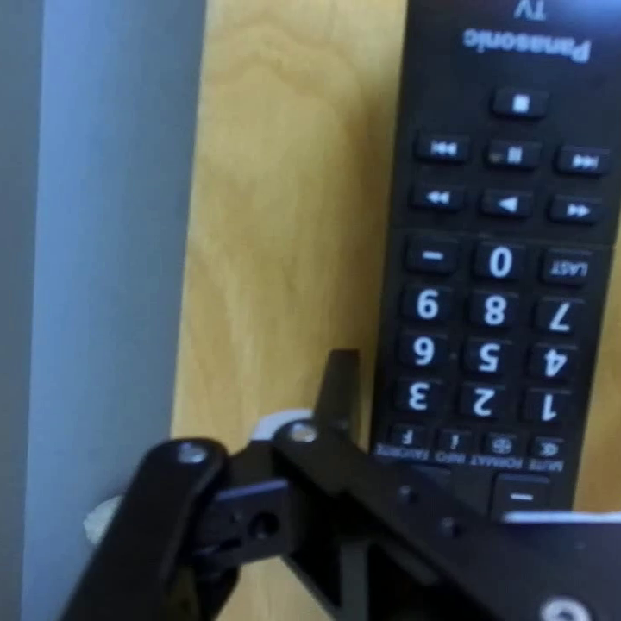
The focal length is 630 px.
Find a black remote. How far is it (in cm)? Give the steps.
Location: (523, 67)
Endpoints: (388, 240), (610, 263)
Apparent size = sqrt((610 - 388)^2 + (263 - 240)^2) = 223 px
Physical size ≈ 4.8 cm
Depth = focal length * physical size / apparent size = 630 * 4.8 / 223 = 13.6 cm
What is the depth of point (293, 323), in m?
0.165
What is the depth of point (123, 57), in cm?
36.8
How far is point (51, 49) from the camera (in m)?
0.366
